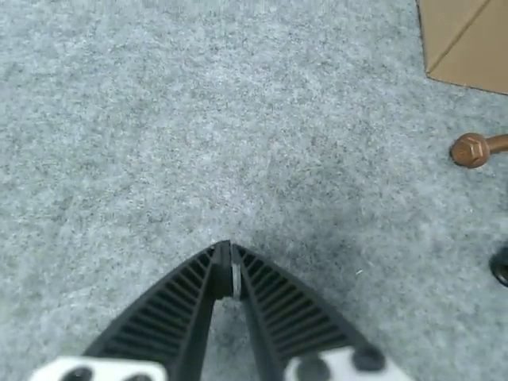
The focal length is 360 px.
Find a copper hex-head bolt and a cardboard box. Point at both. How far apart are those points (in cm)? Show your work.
Copper hex-head bolt: at (471, 150), depth ≈ 20.1 cm
Cardboard box: at (464, 32), depth ≈ 20.9 cm
Difference in the image plane ≈ 7.0 cm
Depth difference = 20.9 − 20.1 = 0.8 cm
Straight-line distance = √(difference in the image plane² + depth difference²) = √(7.0² + 0.8²) = 7.0 cm
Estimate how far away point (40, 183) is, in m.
0.170
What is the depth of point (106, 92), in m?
0.196
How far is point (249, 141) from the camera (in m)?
0.197
